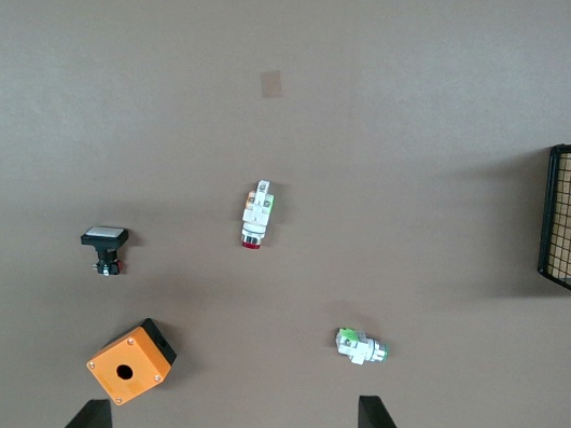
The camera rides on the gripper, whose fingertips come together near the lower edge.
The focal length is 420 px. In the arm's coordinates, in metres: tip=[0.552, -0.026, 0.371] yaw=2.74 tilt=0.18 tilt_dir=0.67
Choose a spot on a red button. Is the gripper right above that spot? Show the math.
Red button: at (256, 212)
Spot straight below the gripper: (281, 224)
Gap right in the image ≈ -0.027 m
Gap up in the image ≈ 0.020 m
Image right, in the arm's axes = (cos(yaw), sin(yaw)) = (cos(2.74), sin(2.74)) = (-0.920, 0.391)
Image up, in the arm's axes = (-sin(yaw), cos(yaw)) = (-0.391, -0.920)
Move = gap right × image right + gap up × image up = -0.027 × (-0.920, 0.391) + 0.020 × (-0.391, -0.920) = (0.017, -0.029) m
Goal = tip + move = (0.552, -0.026) + (0.017, -0.029) = (0.569, -0.055) m
Length of the move = √(0.017² + (-0.029)²) = 0.034 m
Lined up (within 0.02 m)? 0.034 ≥ 0.02, so no
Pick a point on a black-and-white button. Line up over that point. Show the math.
Black-and-white button: at (105, 249)
Spot straight below the gripper: (281, 224)
Gap right in the image ≈ -0.223 m
Gap up in the image ≈ -0.026 m
Image right, in the arm's axes = (cos(yaw), sin(yaw)) = (cos(2.74), sin(2.74)) = (-0.920, 0.391)
Image up, in the arm's axes = (-sin(yaw), cos(yaw)) = (-0.391, -0.920)
Move = gap right × image right + gap up × image up = -0.223 × (-0.920, 0.391) + (-0.026) × (-0.391, -0.920) = (0.215, -0.063) m
Goal = tip + move = (0.552, -0.026) + (0.215, -0.063) = (0.767, -0.089) m
Length of the move = √(0.215² + (-0.063)²) = 0.224 m
Lined up before the move (within 0.02 m)? 0.224 ≥ 0.02, so no
